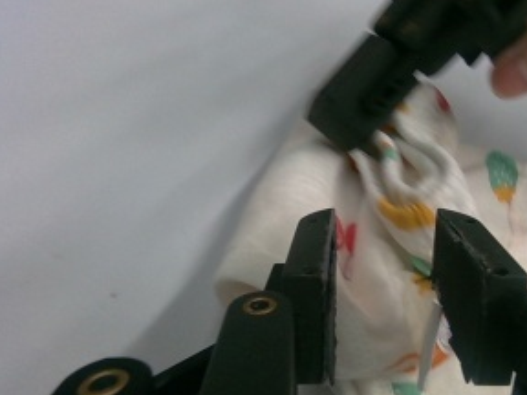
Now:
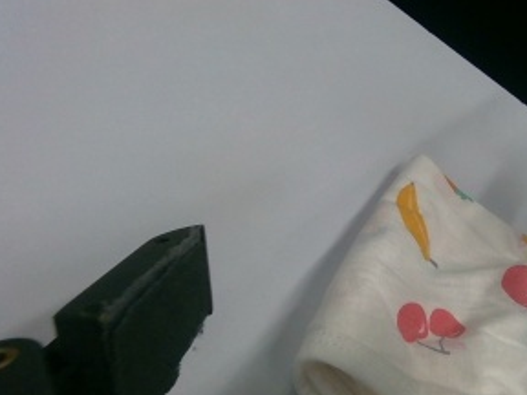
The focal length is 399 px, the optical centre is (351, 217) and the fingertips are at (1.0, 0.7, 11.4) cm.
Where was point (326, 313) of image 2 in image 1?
[242, 233]
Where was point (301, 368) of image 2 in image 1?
[216, 288]
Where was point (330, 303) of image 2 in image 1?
[245, 223]
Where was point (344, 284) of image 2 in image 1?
[258, 203]
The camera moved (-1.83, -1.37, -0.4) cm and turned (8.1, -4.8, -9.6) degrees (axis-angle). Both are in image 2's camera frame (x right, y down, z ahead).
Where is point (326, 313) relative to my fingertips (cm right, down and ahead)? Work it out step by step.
Same point in image 1: (242, 233)
Lens distortion: small
Without the rotation = (242, 233) rotated by (-8.1, 4.8, 9.6) degrees = (270, 273)
Shift in x = 270 − 326 = -56 px
Pixels from centre = 270 − 351 = -81 px
Depth = (focal length × move right − pixels from centre × move ahead) / shift = (399 × (-1.83) − (-81) × (-0.4)) / (-56) = (-730.17 − 32.4) / (-56) = -762.57 / (-56) = 13.6 cm
Right of the camera = (x − centre x) × depth / focal length = (326 − 351) × 13.6 / 399 = -0.9 cm
Down from the camera = (y − centre y) × depth / focal length = (313 − 217) × 13.6 / 399 = 3.3 cm
From the fingertips = (right, down, depth) − fingertips = (-0.9, 3.3, 13.6) − (1.0, 0.7, 11.4) = (-1.9, 2.6, 2.2) cm
Between the fingers? no
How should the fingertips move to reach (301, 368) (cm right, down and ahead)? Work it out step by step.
Same point in image 1: (216, 288)
Lens distortion: small
Without the rotation = (216, 288) rotated by (-8.1, 4.8, 9.6) degrees = (234, 324)
Shift in x = 234 − 301 = -67 px
Pixels from centre = 234 − 351 = -117 px
Depth = (focal length × move right − pixels from centre × move ahead) / shift = (399 × (-1.83) − (-117) × (-0.4)) / (-67) = (-730.17 − 46.8) / (-67) = -776.97 / (-67) = 11.6 cm
Right of the camera = (x − centre x) × depth / focal length = (301 − 351) × 11.6 / 399 = -1.5 cm
Down from the camera = (y − centre y) × depth / focal length = (368 − 217) × 11.6 / 399 = 4.4 cm
From the fingertips = (right, down, depth) − fingertips = (-1.5, 4.4, 11.6) − (1.0, 0.7, 11.4) = (-2.5, 3.7, 0.2) cm
Between the fingers? no
